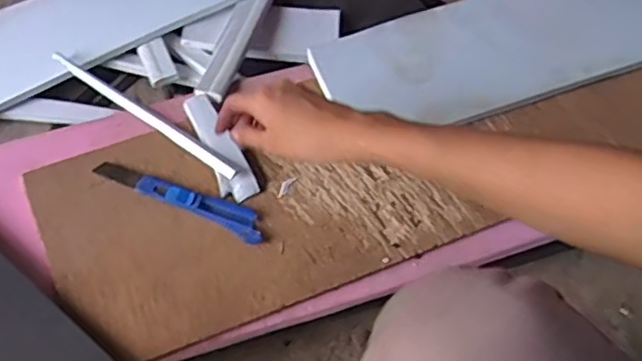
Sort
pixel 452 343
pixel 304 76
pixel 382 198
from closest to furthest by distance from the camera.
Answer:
pixel 452 343
pixel 382 198
pixel 304 76

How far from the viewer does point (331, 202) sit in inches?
25.08

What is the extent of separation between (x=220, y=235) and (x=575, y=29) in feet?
1.679

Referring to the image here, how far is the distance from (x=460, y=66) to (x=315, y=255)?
304 millimetres

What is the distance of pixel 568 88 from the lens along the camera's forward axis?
73.1cm

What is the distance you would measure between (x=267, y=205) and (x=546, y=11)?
0.420 m

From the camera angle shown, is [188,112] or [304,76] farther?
[304,76]

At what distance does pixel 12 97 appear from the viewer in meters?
0.693

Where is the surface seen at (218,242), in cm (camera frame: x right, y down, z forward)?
(-10.0, 6.0, 58.8)

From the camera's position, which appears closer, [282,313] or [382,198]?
[282,313]

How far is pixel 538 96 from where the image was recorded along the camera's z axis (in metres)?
0.731

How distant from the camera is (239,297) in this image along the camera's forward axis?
1.881 ft

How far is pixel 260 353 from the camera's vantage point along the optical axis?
2.133 feet

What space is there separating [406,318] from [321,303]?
279 millimetres

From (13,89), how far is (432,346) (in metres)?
0.601

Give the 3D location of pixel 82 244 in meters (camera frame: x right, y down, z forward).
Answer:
(-0.230, 0.062, 0.563)

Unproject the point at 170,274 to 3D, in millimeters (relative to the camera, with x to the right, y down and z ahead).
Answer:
(-143, 89, 569)

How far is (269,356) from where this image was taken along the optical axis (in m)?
0.650

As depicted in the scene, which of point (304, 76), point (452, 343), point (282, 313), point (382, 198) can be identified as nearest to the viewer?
point (452, 343)

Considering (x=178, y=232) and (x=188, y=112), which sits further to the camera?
(x=188, y=112)

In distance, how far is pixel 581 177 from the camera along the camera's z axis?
0.397m

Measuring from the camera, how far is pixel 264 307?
576mm

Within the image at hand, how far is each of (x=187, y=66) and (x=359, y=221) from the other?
284 millimetres
